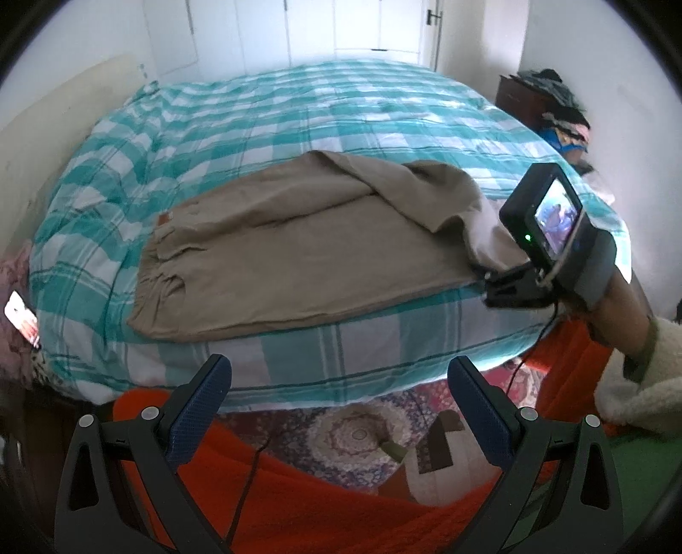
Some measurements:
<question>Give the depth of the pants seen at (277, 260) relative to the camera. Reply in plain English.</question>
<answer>The camera is separated from the pants seen at (277, 260) by 40.5 cm.</answer>
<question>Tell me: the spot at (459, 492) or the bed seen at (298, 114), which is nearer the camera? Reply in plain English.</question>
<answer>Of the bed seen at (298, 114) and the spot at (459, 492), the one nearer the lens is the spot at (459, 492).</answer>
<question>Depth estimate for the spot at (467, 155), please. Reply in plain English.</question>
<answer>In this image, the depth of the spot at (467, 155) is roughly 60.3 cm.</answer>
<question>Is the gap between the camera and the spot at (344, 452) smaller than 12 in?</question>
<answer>No</answer>
